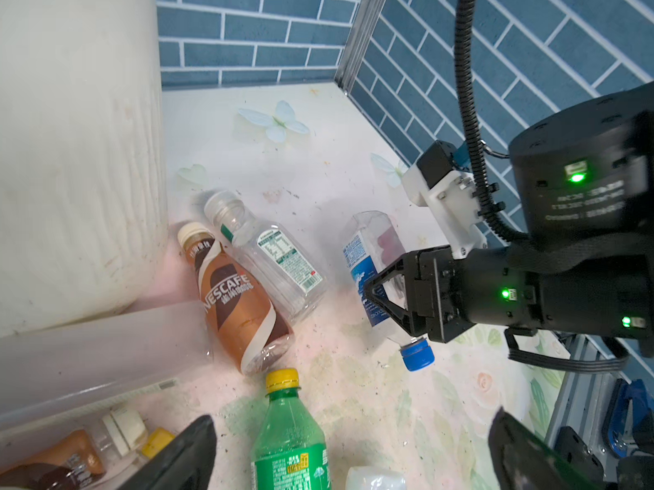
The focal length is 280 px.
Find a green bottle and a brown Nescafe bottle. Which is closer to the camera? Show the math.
Green bottle: at (288, 436), depth ≈ 22.2 cm
Brown Nescafe bottle: at (239, 302), depth ≈ 25.3 cm
Comparison: 22.2 < 25.3
Closer to the camera: green bottle
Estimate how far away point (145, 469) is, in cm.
6.9
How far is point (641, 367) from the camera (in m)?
0.508
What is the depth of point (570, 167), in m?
0.127
